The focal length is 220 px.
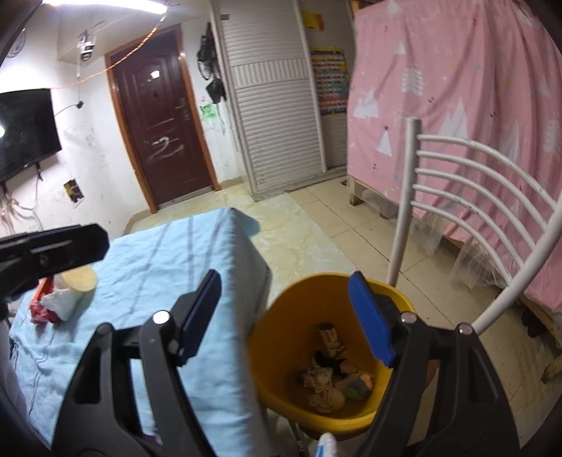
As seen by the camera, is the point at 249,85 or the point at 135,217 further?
the point at 135,217

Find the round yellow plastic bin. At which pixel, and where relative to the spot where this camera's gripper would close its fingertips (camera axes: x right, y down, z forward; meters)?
(281, 352), offset (-0.007, 0.201, 0.215)

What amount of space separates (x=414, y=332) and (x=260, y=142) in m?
1.867

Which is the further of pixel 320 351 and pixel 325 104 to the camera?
pixel 325 104

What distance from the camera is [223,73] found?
1.368 meters

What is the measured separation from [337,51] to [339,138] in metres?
0.929

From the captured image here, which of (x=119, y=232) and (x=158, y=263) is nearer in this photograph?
(x=158, y=263)

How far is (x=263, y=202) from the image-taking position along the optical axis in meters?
1.984

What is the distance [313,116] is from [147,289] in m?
1.943

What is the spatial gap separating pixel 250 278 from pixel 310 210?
1.471 m

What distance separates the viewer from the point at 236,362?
13.7cm

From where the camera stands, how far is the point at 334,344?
38.7 centimetres

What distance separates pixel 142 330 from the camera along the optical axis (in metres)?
0.063

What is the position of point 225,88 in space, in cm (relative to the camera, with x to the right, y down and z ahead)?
(-46.9, -105.9, 143.4)

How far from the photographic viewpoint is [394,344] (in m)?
0.064

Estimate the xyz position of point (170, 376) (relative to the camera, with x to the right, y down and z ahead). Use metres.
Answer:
(-0.035, 0.047, 0.046)

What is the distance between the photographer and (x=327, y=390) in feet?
0.991

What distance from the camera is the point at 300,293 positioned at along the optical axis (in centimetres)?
33.8
